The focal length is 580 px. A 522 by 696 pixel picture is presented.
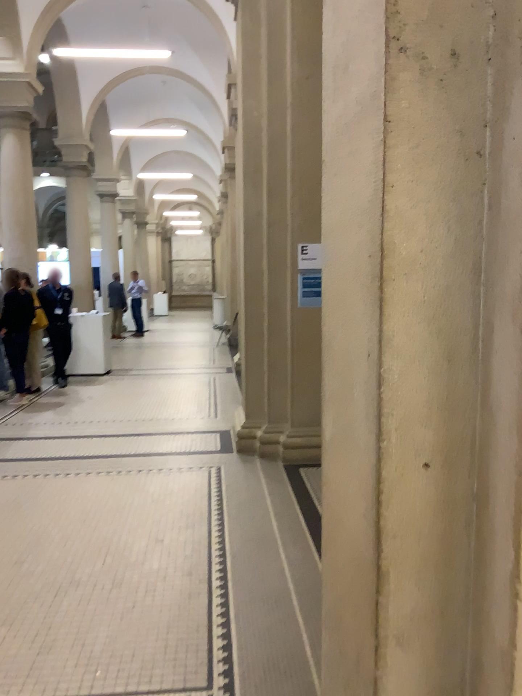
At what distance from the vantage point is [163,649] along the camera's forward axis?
2395 millimetres

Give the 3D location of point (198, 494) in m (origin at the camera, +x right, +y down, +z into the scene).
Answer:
(-0.45, 1.06, 4.12)

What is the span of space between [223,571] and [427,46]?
271 centimetres

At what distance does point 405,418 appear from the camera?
1057 mm

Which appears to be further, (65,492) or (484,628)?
(65,492)

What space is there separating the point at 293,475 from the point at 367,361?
11.7ft

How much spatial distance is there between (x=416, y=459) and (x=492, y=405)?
0.56ft

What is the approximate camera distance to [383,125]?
3.28 feet

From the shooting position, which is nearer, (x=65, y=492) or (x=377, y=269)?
(x=377, y=269)

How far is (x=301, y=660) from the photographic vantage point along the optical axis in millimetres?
2303

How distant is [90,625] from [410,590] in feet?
6.42

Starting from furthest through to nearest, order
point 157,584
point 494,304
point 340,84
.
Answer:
point 157,584
point 340,84
point 494,304

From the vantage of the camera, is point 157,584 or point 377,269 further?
point 157,584

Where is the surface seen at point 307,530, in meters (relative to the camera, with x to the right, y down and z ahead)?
(0.27, 1.12, 3.53)

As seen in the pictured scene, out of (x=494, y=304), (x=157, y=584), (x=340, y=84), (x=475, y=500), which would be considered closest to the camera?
(x=494, y=304)

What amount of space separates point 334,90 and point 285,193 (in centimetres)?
345

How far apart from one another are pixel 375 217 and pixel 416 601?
0.72 m

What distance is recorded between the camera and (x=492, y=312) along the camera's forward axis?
99 centimetres

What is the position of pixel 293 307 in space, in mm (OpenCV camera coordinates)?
(262, -321, 4816)

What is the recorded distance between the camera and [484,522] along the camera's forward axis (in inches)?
40.6

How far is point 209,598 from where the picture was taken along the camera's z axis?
2.78m

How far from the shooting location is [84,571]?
306 centimetres

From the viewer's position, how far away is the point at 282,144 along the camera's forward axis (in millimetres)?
4816
